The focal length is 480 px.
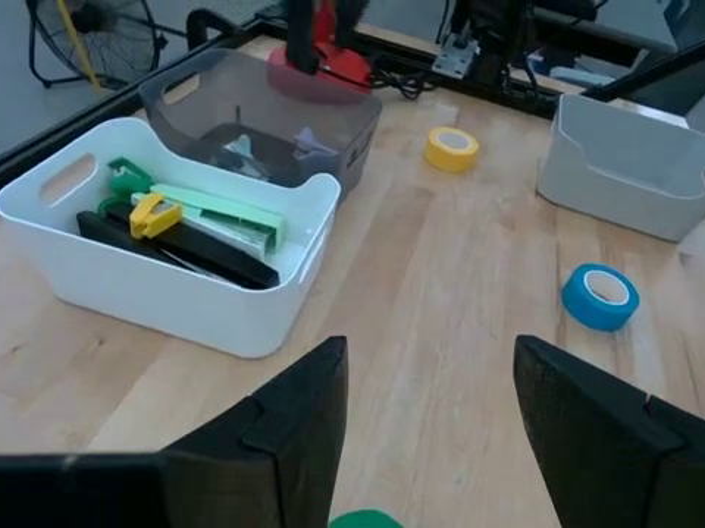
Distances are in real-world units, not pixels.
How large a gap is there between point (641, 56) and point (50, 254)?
105.0 centimetres

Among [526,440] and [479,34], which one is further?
[479,34]

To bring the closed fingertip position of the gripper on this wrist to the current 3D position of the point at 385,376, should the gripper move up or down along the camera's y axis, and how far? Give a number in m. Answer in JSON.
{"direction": "down", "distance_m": 0.062}

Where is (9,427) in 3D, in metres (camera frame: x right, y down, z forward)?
(-0.201, 0.097, 0.291)

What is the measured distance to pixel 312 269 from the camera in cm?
35.1

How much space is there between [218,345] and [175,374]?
0.03 m

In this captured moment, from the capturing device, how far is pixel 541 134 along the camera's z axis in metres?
0.67

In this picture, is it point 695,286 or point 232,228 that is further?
point 695,286

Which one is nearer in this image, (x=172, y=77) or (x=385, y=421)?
(x=385, y=421)

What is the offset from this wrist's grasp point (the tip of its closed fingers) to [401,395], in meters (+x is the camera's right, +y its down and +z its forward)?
(0.018, 0.074, 0.229)

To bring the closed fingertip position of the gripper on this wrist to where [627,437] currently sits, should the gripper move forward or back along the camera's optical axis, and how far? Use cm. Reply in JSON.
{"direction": "back", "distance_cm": 4.7}

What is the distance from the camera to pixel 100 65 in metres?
2.09

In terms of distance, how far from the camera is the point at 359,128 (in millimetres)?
499

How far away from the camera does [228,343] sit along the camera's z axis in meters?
0.33

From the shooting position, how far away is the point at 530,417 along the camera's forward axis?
3.66 inches

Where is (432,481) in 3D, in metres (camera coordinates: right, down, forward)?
(0.051, 0.138, 0.296)

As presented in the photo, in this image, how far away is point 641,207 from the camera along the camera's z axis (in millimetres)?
500

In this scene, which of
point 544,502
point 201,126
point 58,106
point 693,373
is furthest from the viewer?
point 58,106

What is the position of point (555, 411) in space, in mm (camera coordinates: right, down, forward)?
(36, 26, 82)

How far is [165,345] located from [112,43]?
2.12 m

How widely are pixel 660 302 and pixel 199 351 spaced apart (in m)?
0.42

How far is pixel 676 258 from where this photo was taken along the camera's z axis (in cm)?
49.8

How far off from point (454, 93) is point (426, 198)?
0.29 m

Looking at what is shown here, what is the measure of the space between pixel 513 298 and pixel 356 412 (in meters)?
0.19

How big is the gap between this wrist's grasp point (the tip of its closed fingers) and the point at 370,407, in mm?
234

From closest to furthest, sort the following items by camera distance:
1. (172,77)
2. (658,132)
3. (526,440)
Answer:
(526,440) < (172,77) < (658,132)

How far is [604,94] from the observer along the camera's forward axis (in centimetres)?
67.9
